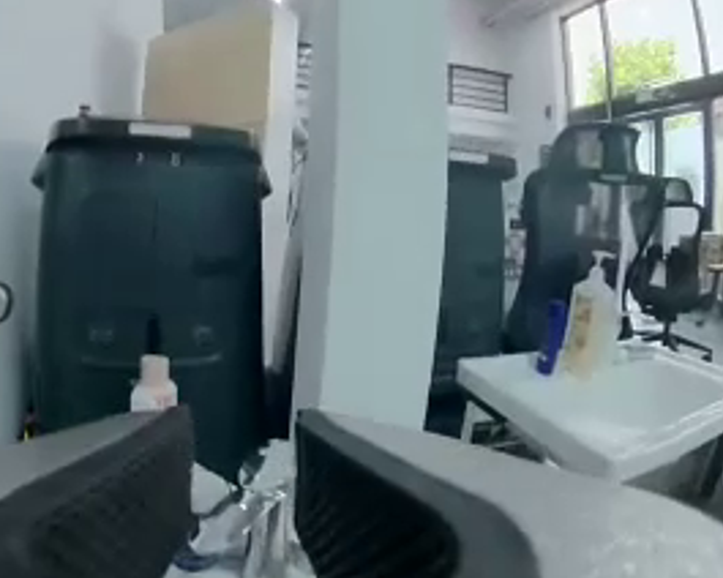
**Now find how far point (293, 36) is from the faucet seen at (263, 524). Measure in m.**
2.04

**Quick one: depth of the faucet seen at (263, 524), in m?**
0.38

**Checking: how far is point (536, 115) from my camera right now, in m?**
5.46

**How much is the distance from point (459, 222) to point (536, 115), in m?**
5.34

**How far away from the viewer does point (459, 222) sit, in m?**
1.11

